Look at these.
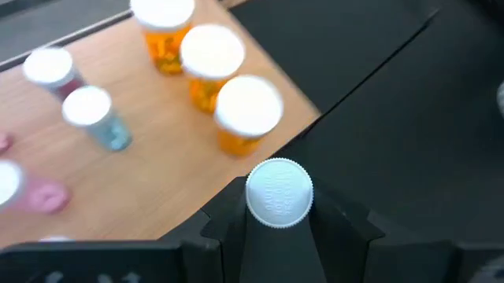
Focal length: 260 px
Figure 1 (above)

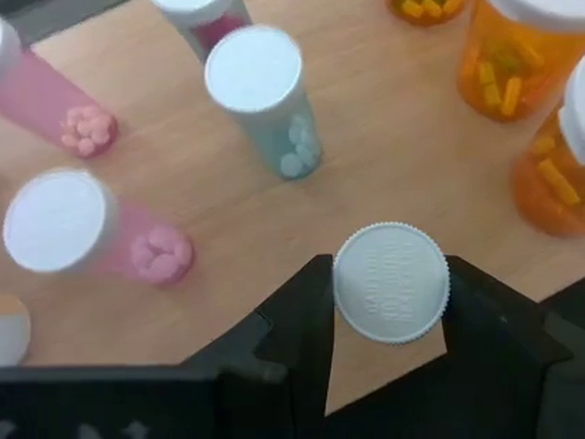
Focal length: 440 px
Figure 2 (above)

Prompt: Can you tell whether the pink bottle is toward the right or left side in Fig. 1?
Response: Left

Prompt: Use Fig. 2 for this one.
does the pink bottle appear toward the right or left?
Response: Left

